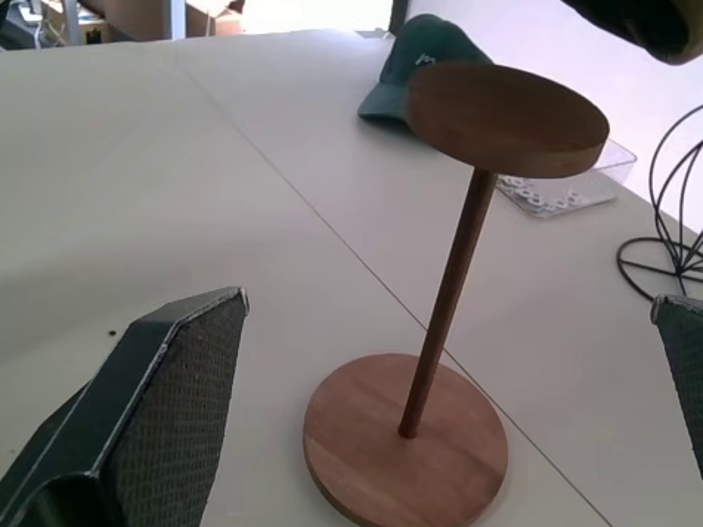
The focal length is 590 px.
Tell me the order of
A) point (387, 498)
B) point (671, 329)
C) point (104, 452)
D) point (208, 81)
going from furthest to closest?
1. point (208, 81)
2. point (387, 498)
3. point (671, 329)
4. point (104, 452)

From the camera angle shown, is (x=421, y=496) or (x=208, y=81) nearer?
(x=421, y=496)

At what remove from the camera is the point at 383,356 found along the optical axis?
0.446m

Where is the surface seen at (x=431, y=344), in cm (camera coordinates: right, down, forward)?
(4.7, 4.8, 33.9)

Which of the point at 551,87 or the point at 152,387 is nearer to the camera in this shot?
the point at 152,387

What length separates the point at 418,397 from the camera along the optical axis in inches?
14.45

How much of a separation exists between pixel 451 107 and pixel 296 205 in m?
0.371

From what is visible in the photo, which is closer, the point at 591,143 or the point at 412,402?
the point at 591,143

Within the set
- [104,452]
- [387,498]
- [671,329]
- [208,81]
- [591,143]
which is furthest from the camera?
[208,81]

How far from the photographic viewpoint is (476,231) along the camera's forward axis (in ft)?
0.936

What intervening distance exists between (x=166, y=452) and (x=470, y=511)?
1.091 feet

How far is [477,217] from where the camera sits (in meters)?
0.281

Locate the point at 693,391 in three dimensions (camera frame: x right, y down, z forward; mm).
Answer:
(54, 20, 89)

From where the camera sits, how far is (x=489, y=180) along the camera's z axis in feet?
0.877

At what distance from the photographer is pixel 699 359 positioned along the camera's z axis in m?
0.088

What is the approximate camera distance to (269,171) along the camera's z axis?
642 mm

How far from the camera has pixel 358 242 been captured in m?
0.565

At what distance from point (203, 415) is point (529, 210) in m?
0.631

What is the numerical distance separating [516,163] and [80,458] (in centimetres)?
20.0

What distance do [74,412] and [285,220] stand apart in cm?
51.8

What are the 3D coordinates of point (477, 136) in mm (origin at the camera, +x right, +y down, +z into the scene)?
(49, -49, 224)

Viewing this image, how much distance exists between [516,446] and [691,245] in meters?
0.365

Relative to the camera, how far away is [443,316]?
1.053 feet
